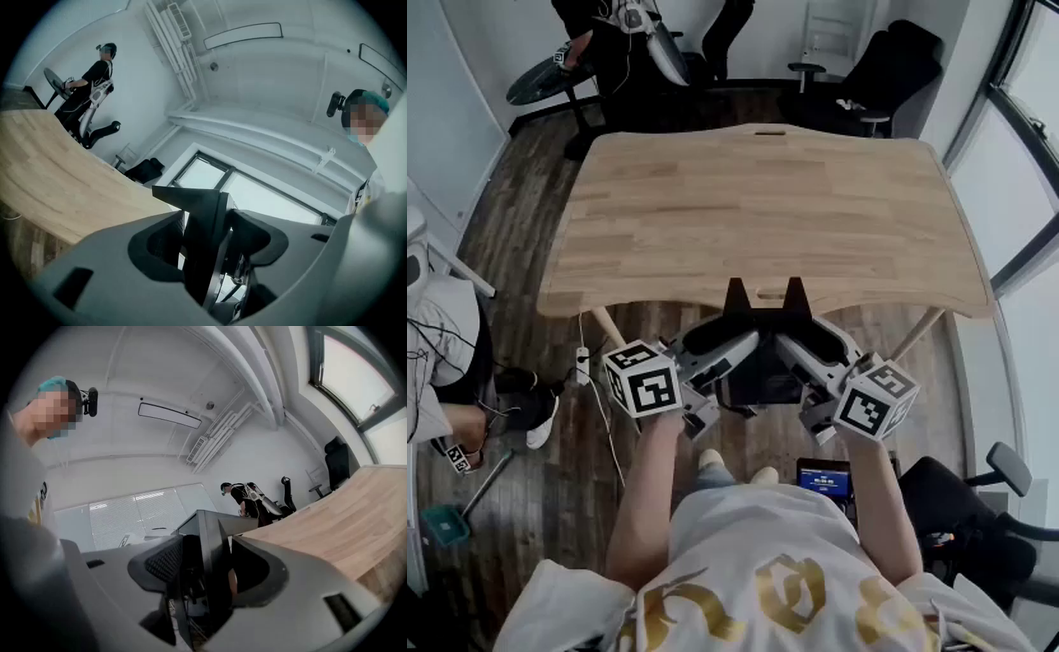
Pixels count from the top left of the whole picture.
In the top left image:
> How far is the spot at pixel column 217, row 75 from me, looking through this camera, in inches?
70.9 in
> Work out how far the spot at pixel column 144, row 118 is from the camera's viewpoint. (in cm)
191.1 cm
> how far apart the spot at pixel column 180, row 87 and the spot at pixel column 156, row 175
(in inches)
94.6 in
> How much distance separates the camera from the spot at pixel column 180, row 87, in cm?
220.5 cm
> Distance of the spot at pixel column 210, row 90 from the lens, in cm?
227.2 cm
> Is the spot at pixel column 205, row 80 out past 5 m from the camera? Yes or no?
no
